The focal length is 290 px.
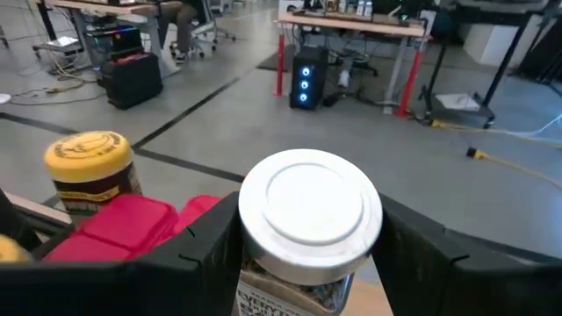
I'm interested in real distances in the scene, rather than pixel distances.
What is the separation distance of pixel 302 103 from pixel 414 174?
111.6cm

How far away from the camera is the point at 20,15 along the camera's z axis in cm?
366.9

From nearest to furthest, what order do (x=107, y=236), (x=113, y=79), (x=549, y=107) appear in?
(x=107, y=236) → (x=113, y=79) → (x=549, y=107)

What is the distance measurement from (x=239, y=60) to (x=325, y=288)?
3900mm

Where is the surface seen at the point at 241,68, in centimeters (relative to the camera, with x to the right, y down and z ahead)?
(-46.7, -106.9, 343.3)

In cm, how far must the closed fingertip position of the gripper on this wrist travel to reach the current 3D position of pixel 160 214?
10.8

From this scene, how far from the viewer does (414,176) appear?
74.36 inches

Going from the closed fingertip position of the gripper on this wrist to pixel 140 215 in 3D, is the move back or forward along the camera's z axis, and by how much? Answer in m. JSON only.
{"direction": "forward", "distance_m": 0.063}

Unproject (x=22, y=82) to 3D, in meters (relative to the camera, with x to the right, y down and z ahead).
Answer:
(-2.541, -0.742, 2.779)

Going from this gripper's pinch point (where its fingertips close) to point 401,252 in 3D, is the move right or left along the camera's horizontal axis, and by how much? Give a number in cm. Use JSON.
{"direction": "right", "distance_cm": 2.3}

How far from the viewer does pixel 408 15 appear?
242.5 centimetres

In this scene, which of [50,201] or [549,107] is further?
[549,107]

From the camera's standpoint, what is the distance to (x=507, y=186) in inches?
72.92

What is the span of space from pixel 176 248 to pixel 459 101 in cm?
311.1

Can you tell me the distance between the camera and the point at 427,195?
174.7 cm

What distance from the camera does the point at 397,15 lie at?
2.42m

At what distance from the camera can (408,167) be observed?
1.98m

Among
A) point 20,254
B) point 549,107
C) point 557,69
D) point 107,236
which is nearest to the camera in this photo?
point 20,254

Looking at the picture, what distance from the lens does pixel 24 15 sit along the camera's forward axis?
12.052 feet

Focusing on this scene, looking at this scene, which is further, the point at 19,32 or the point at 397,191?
the point at 19,32

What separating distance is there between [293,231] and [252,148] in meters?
1.97

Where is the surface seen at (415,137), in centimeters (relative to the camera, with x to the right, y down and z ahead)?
(111.7, -16.3, 232.1)

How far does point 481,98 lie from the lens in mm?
2698

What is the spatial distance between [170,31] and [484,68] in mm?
4048

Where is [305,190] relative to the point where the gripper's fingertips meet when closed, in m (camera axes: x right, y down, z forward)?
(-0.003, -0.008, -0.021)

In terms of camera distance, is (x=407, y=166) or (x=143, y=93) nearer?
(x=407, y=166)

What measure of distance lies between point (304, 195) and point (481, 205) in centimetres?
202.7
